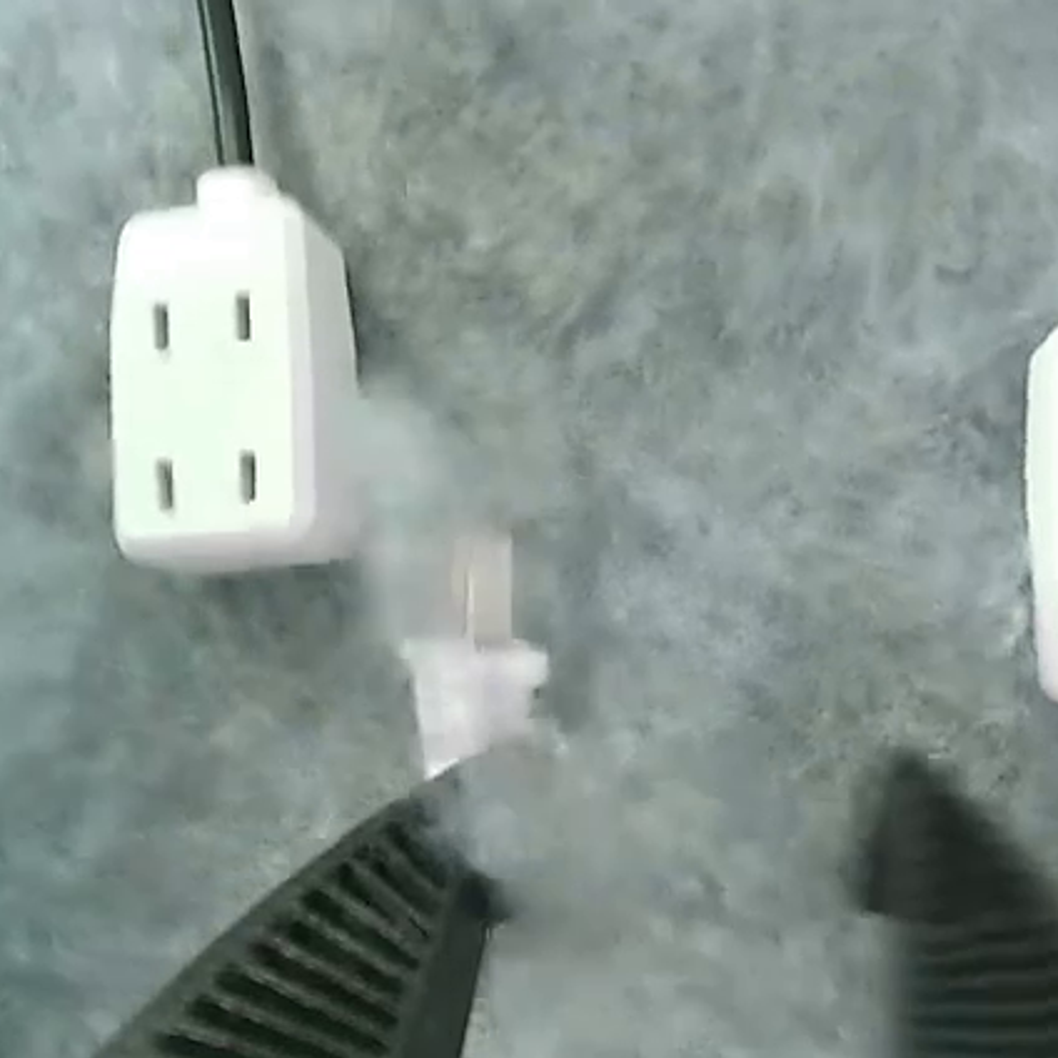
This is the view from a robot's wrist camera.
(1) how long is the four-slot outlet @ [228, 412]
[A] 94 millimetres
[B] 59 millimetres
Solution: B
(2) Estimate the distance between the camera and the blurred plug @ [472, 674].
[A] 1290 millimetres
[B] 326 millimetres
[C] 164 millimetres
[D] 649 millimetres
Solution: C
